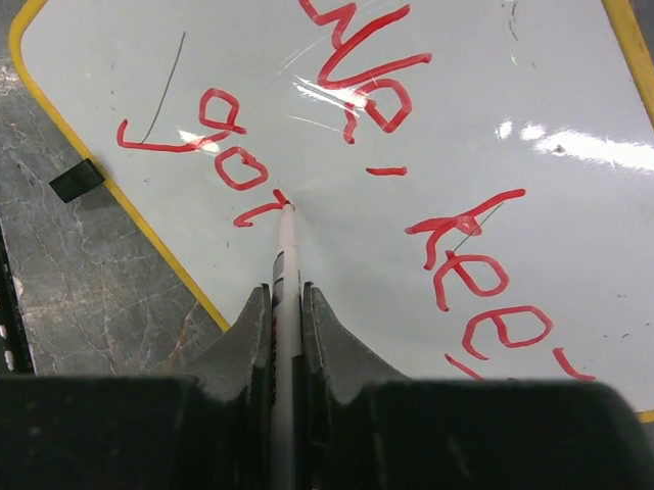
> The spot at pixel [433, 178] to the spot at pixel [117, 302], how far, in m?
About 0.184 m.
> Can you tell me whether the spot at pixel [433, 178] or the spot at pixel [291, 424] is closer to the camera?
The spot at pixel [291, 424].
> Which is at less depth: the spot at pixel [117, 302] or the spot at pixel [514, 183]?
The spot at pixel [514, 183].
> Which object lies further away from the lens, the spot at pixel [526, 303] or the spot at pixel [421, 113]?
The spot at pixel [526, 303].
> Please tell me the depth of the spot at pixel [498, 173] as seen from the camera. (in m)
About 0.168 m.
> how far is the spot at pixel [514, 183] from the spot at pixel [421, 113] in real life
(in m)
About 0.043 m.
